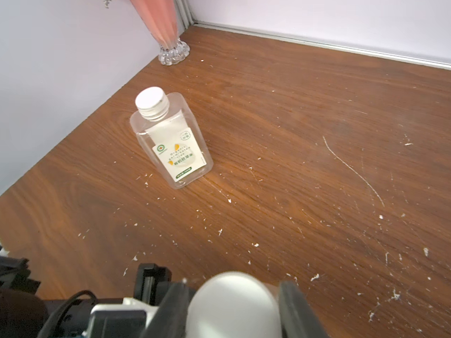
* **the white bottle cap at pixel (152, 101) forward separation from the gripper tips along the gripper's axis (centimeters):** 24.2
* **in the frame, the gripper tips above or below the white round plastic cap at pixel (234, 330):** above
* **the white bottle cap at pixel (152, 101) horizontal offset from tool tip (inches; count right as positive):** -3.7
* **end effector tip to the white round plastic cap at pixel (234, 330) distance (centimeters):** 2.0
